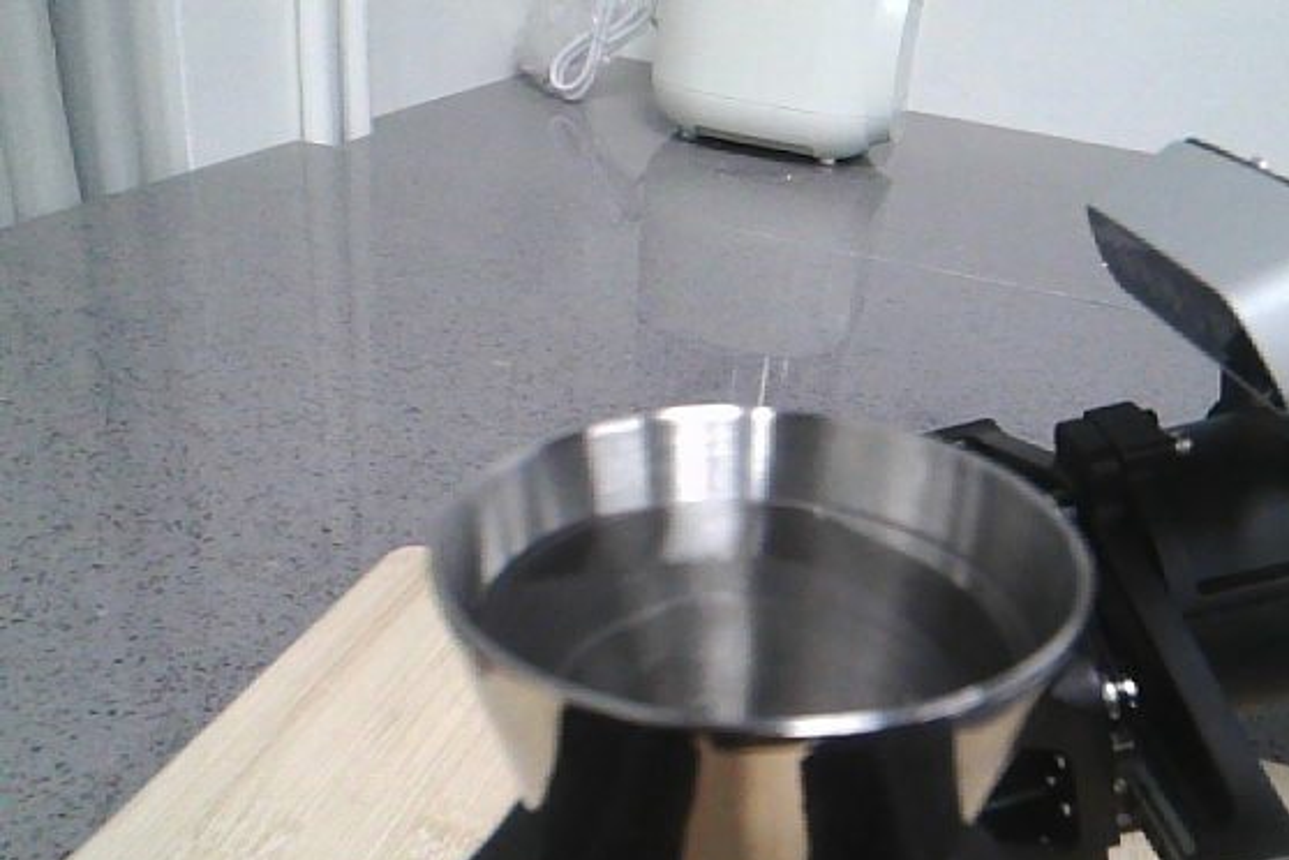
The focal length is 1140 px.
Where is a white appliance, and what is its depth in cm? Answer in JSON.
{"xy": [788, 75], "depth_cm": 90.5}
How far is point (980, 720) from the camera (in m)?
0.068
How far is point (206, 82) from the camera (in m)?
0.686
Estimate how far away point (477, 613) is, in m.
0.085
